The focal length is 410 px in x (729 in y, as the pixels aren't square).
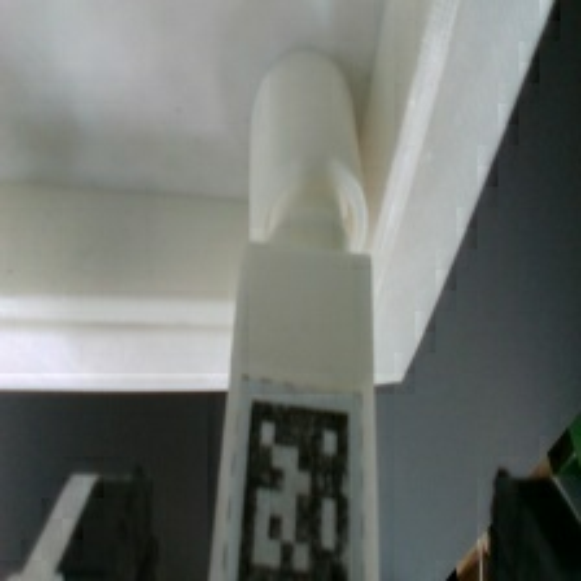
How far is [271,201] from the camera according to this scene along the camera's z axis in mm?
105

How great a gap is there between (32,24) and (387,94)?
3.72 inches

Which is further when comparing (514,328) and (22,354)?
(514,328)

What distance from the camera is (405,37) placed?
0.099m

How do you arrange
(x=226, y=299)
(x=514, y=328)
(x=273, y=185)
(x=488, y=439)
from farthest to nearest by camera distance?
(x=488, y=439)
(x=514, y=328)
(x=226, y=299)
(x=273, y=185)

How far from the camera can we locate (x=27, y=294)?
0.117 metres

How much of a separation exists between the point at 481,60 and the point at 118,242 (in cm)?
10.6

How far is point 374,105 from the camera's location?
12.0cm

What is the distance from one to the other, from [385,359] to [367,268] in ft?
0.186

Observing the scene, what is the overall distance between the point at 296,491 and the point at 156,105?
79 millimetres

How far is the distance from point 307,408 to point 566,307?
0.166m

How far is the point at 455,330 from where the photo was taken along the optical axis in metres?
0.194

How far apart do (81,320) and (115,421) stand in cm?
9.4

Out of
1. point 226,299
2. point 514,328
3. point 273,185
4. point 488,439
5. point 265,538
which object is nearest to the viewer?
point 265,538

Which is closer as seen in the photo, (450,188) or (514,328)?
(450,188)

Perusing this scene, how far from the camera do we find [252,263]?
9.4 cm

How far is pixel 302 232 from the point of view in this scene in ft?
0.335

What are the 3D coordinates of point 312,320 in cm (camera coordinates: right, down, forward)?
(0.4, 0.4, 9.1)

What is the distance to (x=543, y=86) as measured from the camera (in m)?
0.134

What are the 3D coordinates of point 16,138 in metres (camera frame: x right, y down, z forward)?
(-0.083, -0.025, 0.123)

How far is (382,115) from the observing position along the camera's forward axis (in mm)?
113

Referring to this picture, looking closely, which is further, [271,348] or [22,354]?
[22,354]

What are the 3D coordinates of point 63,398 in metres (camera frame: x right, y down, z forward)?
(-0.109, 0.030, 0.194)
